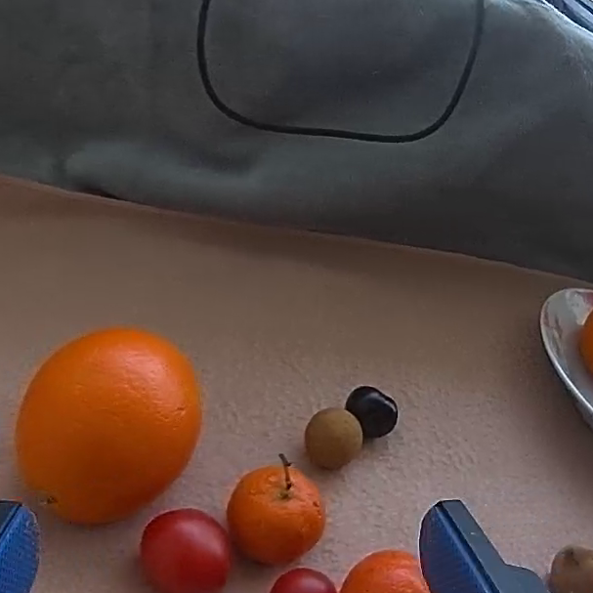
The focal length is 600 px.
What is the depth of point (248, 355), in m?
0.30
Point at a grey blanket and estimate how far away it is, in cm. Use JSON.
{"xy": [48, 10], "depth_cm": 29.2}
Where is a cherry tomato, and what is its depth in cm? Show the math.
Pixel: (184, 547)
Edge pixels: (140, 556), (230, 556)
Size in pixels = 230 - 140 = 90 px
Actual size ≈ 3.0 cm
Distance = focal length × actual size / size in pixels = 600 × 3.0 / 90 = 20.0 cm
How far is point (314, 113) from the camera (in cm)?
32.7
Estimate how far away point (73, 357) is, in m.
0.20
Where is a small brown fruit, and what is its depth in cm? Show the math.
Pixel: (336, 438)
Edge pixels: (334, 408), (334, 469)
Size in pixels = 469 - 408 = 61 px
Actual size ≈ 2.6 cm
Distance = focal length × actual size / size in pixels = 600 × 2.6 / 61 = 25.6 cm
